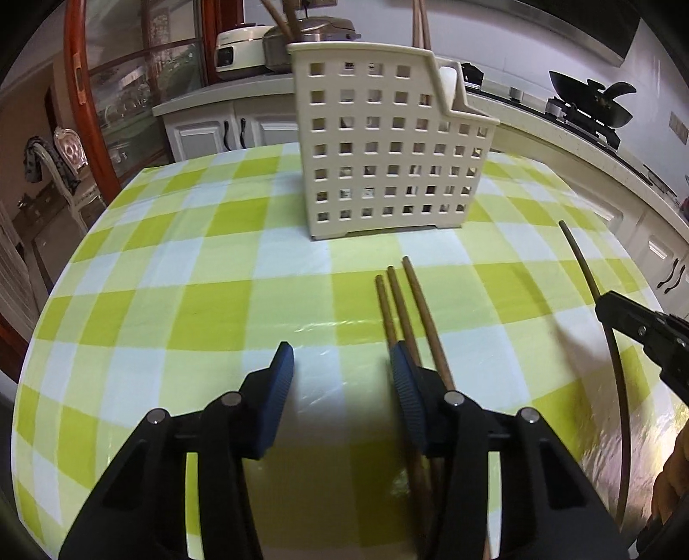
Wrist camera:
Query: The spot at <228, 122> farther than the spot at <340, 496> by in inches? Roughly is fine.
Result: 20
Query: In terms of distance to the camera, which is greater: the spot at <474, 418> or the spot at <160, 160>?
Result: spot at <160, 160>
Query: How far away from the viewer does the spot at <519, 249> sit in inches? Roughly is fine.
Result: 8
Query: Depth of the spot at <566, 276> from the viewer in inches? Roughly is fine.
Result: 7
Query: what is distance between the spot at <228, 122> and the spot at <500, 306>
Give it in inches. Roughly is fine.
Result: 31
